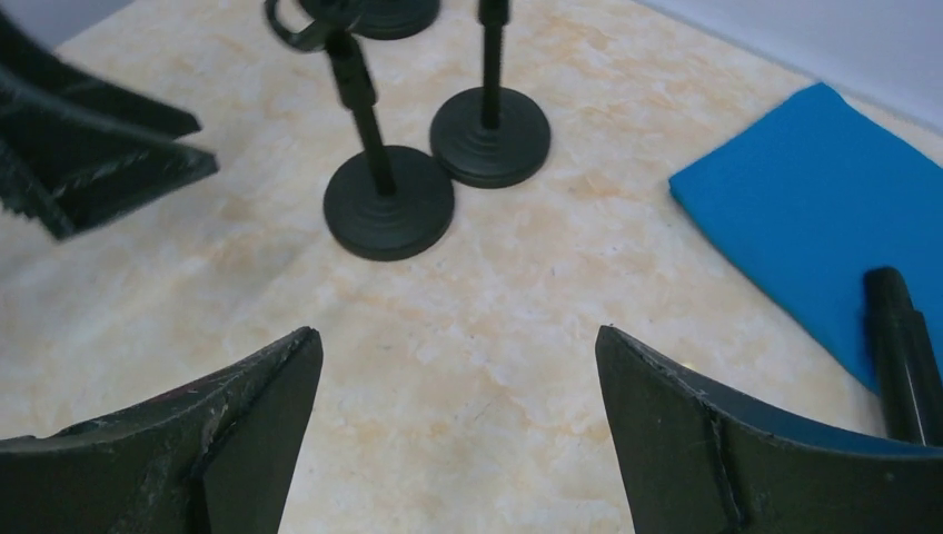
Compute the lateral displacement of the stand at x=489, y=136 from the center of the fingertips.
It's 21 mm right.
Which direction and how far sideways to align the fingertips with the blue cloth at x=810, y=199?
I'd say 280 mm right.
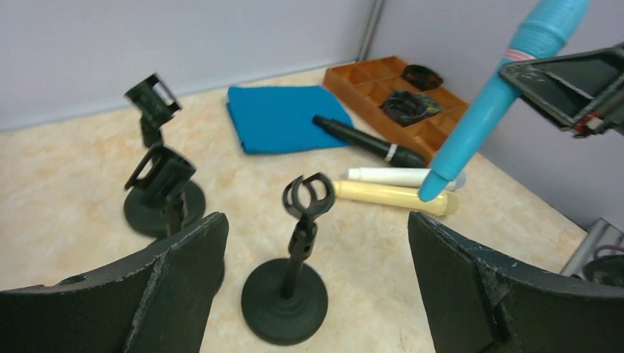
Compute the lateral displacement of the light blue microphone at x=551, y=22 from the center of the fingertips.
It's 210 mm right.
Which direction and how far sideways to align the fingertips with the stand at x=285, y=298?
I'd say 40 mm left.
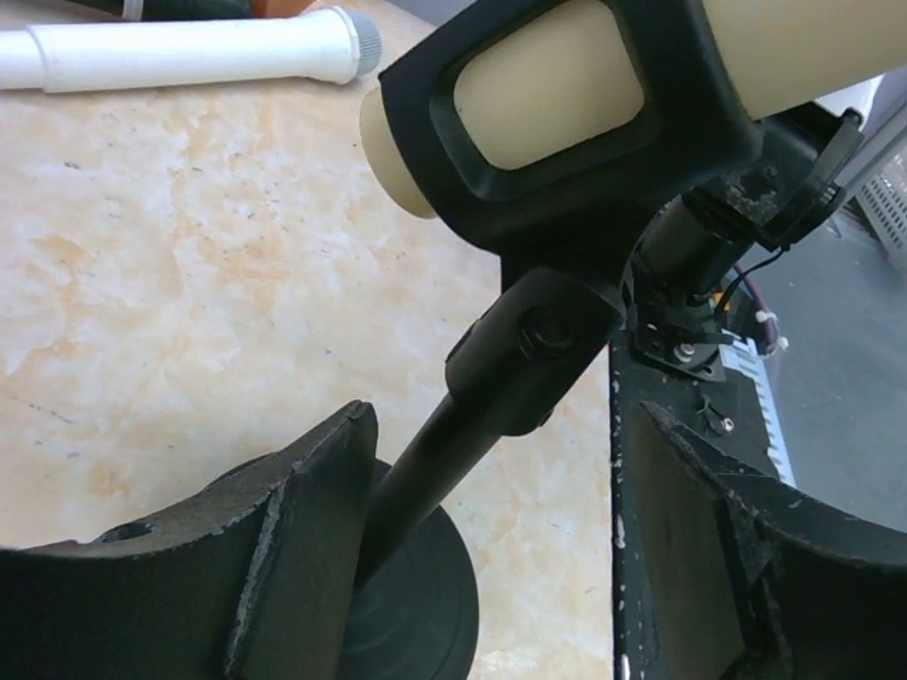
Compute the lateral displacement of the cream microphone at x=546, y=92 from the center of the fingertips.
It's 6 mm right.
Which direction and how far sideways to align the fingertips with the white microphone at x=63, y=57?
I'd say 217 mm left.
